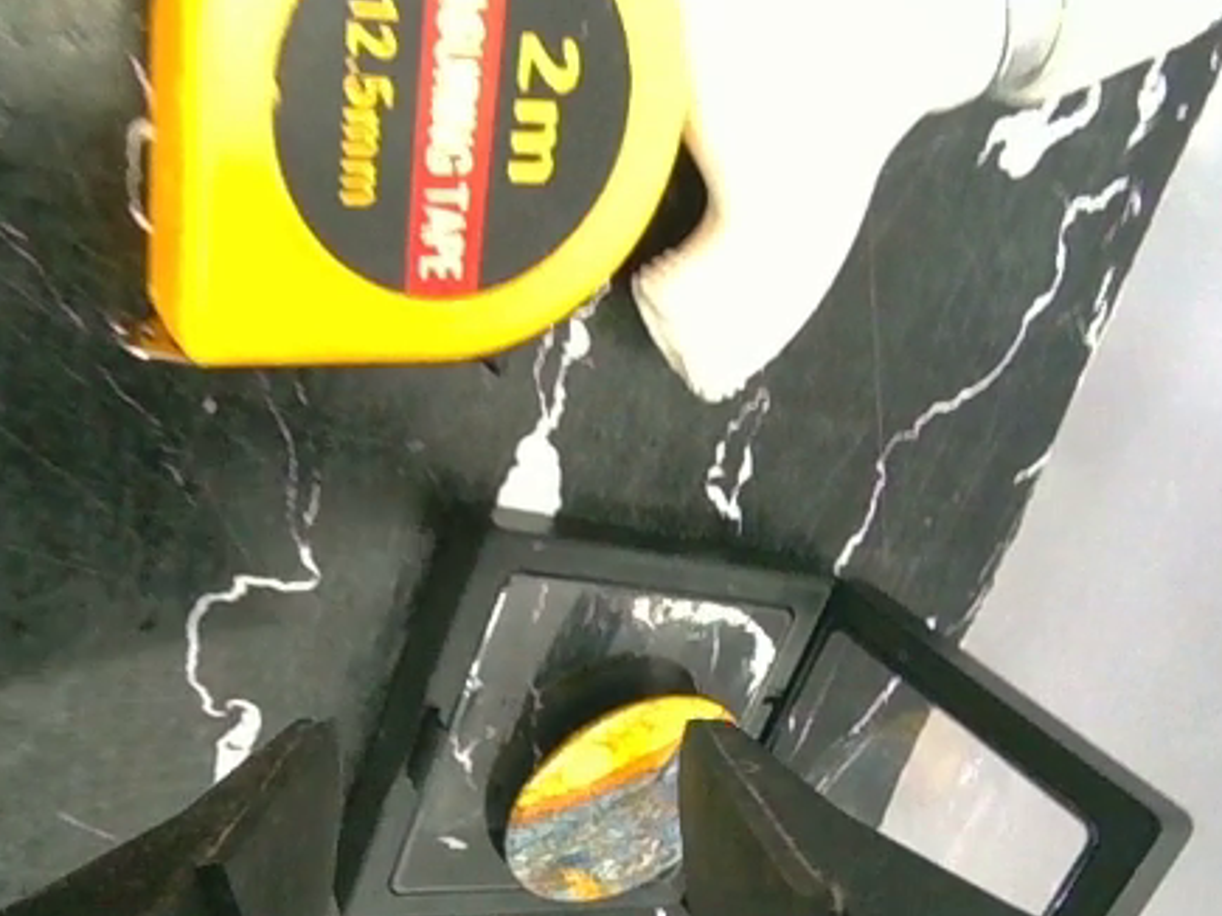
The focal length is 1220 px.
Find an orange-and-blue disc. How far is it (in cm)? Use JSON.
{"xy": [596, 796], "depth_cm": 19.7}
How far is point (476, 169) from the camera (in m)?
0.127
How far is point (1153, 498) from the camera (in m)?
0.243
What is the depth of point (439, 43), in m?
0.120
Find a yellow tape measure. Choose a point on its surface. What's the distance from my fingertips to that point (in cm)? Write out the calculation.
Where the fingertips would meet: pixel (459, 727), depth: about 14.9 cm
Yellow tape measure: pixel (414, 122), depth: about 12.2 cm
Ahead = object depth - fingertip depth = 12.2 - 14.9 = -2.7 cm
Right of the fingertips: about -0.3 cm
Down from the fingertips: about -6.4 cm
Straight-line distance = sqrt(ahead^2 + right^2 + down^2) = sqrt((-2.7)^2 + (-0.3)^2 + (-6.4)^2) = 7.0 cm
